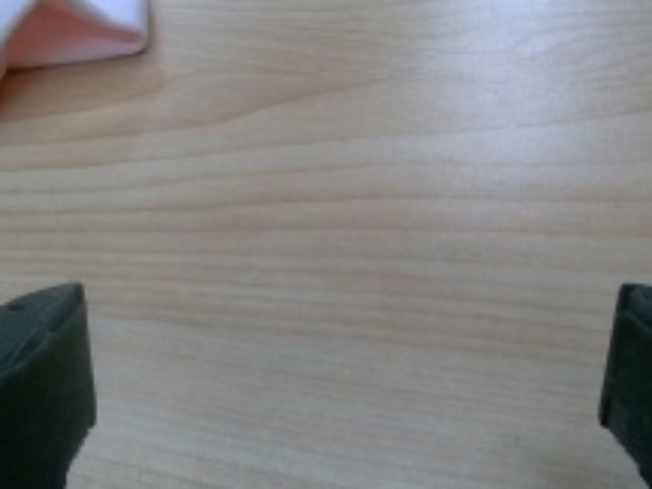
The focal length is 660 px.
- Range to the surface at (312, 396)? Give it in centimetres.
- 12.3 cm
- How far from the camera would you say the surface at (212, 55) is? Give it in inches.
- 7.9 in
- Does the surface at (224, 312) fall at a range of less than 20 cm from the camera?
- yep
